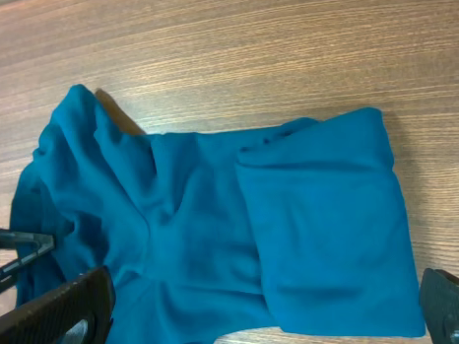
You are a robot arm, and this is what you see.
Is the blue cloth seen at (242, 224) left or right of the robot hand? left
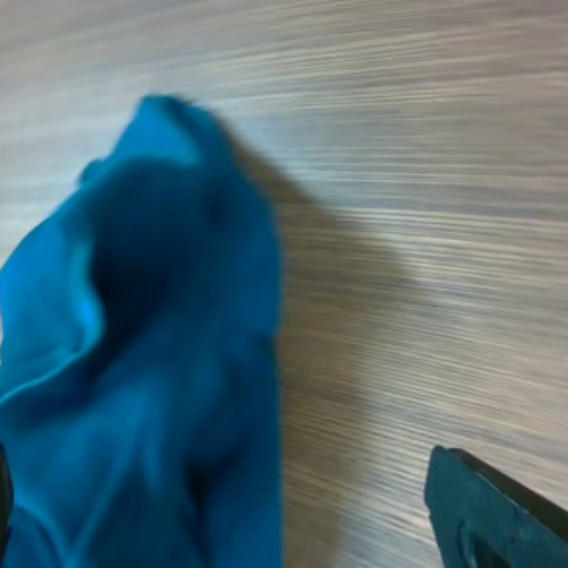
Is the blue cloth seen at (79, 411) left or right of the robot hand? left
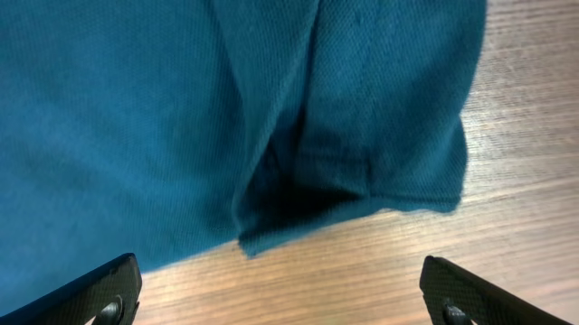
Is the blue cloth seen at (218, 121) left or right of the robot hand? left
